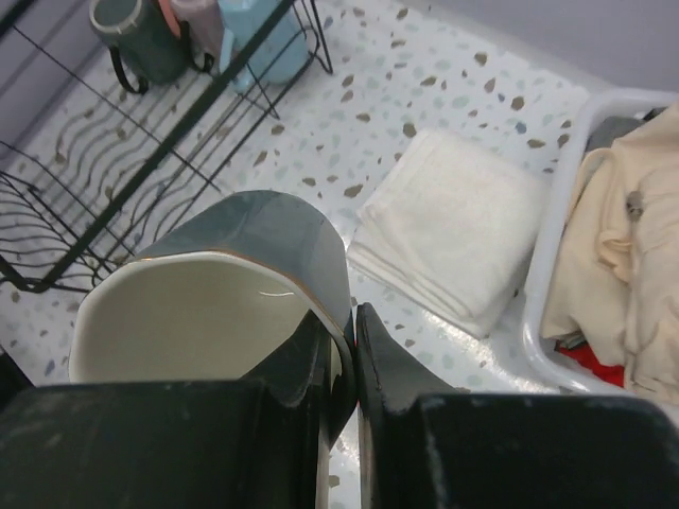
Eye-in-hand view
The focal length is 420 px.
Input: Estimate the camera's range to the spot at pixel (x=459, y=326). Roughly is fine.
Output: Its depth is about 43 centimeters.
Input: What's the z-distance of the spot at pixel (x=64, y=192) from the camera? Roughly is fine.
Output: The depth is 60 centimeters.
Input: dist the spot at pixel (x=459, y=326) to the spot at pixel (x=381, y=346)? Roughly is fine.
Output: Roughly 35 centimeters.
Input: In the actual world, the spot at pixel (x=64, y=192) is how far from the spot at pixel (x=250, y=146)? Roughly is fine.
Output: Close to 29 centimeters.
